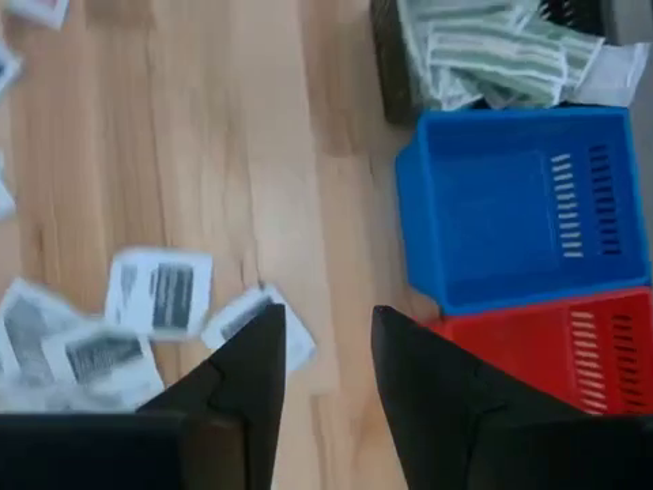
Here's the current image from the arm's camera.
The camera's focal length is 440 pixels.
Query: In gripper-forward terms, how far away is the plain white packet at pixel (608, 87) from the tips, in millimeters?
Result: 199 mm
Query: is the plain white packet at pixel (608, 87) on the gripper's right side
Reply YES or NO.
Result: YES
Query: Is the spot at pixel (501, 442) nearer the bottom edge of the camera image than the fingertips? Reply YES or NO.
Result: YES
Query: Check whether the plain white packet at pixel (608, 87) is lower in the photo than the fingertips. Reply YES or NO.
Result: NO
